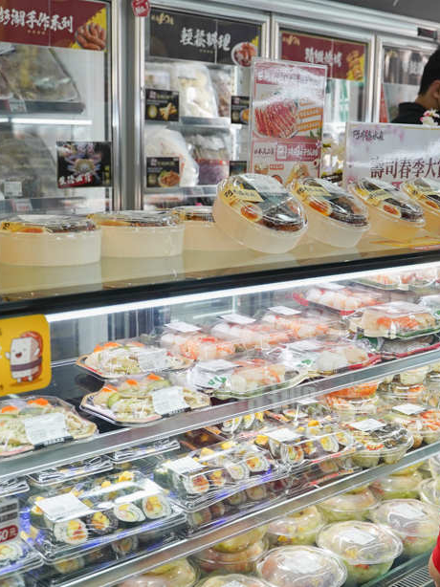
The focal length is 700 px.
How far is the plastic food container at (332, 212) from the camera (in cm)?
185.5
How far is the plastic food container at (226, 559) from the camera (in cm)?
211.3
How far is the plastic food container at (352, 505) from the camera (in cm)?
244.3
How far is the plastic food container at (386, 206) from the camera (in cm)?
200.4
